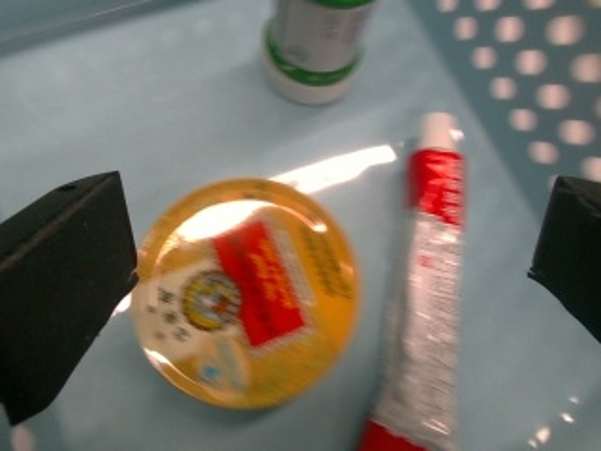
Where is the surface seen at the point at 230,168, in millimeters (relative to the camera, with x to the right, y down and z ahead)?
(-27, -22, 158)

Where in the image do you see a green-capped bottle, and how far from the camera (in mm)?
(318, 46), 139 mm

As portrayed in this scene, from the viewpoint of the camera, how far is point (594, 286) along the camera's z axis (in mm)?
71

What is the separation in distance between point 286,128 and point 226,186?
1.83 inches

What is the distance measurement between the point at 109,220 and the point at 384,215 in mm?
108

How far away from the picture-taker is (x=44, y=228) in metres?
0.063

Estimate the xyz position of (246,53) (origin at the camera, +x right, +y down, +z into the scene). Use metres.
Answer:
(-0.023, -0.073, 0.173)

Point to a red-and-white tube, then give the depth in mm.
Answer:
(432, 282), 137 mm

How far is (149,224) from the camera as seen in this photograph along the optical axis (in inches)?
5.83

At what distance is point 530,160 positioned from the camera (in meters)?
0.160

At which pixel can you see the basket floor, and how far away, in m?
(79,104), 0.158 m

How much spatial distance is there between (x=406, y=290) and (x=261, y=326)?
51 millimetres

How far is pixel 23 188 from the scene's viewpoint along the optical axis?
5.78 inches

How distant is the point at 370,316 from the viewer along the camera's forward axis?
0.149 m

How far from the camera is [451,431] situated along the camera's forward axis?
0.421 ft

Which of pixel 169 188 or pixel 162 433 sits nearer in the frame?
pixel 162 433

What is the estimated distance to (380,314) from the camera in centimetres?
14.9

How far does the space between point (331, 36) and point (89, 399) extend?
14.3 cm

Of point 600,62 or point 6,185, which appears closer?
point 600,62

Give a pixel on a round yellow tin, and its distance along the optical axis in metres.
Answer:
[248, 294], 0.123 metres

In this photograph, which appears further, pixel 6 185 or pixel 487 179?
pixel 487 179
